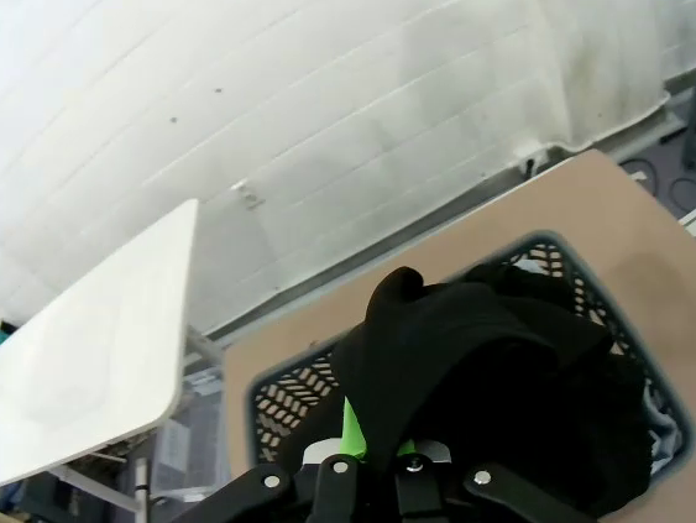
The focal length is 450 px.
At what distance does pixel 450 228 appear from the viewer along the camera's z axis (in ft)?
1.87

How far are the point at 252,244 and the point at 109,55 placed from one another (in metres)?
0.90

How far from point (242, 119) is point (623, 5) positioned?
4.830ft

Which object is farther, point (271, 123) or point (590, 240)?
point (271, 123)

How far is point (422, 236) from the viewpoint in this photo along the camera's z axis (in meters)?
1.83

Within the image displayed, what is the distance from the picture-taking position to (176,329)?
741 millimetres

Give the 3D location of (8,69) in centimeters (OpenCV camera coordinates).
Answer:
(-112.0, -62.8, 106.3)

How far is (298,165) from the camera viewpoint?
1.55 metres

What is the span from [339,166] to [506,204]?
1.10 meters

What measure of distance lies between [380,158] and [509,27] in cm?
67.3

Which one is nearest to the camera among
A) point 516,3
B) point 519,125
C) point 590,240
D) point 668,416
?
point 668,416

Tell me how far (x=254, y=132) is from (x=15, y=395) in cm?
110.8

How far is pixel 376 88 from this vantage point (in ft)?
4.65

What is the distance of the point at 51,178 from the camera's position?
136.1cm

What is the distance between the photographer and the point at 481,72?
1431mm

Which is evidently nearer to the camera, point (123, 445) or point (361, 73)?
point (361, 73)

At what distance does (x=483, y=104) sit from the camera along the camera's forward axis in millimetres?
1517

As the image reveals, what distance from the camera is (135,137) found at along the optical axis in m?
1.35

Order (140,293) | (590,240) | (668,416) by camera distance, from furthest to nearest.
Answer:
(140,293) → (590,240) → (668,416)

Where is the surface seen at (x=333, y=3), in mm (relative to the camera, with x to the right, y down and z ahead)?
(-49, -782, 1203)

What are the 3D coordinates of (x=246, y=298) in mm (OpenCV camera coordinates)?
(-442, 161, 1918)

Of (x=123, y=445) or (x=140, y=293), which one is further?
(x=123, y=445)

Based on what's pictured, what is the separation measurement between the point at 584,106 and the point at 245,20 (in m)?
1.29
